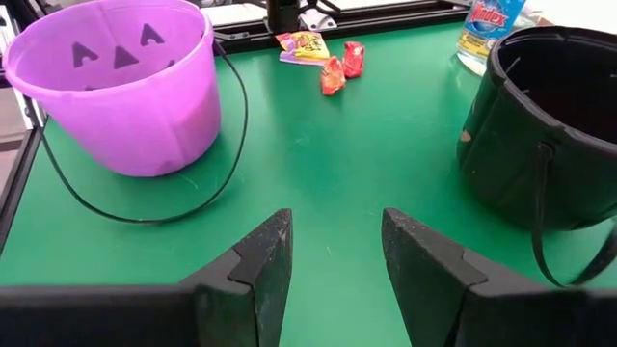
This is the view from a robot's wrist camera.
Check the distance from my fingertips to the purple bucket located at (x=121, y=92). Answer in a sentence.
The purple bucket located at (x=121, y=92) lies roughly 21.3 centimeters from the fingertips.
